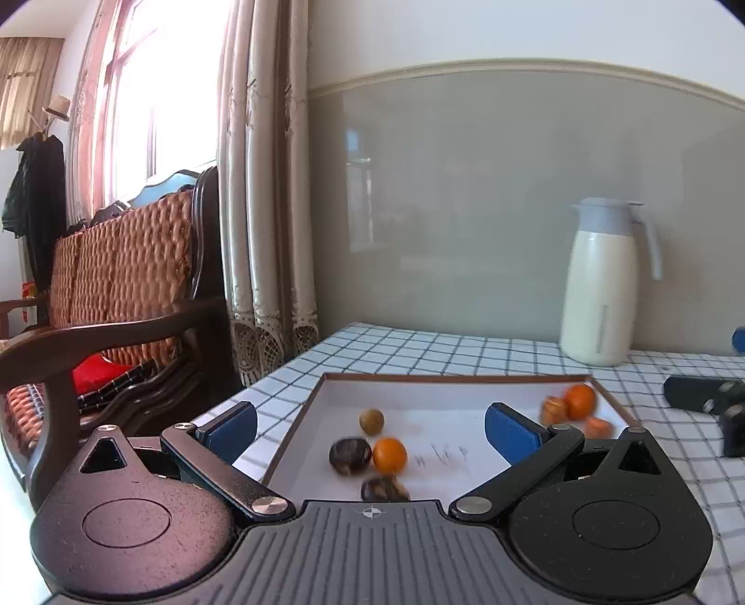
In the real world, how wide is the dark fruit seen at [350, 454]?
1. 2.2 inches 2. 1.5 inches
2.
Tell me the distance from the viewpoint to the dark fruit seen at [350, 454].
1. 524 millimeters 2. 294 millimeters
2.
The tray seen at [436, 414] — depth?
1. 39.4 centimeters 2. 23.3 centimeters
1.
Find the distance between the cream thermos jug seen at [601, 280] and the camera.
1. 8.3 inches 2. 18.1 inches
2.
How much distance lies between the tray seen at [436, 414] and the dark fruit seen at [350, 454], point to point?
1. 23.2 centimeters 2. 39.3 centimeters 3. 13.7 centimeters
3.
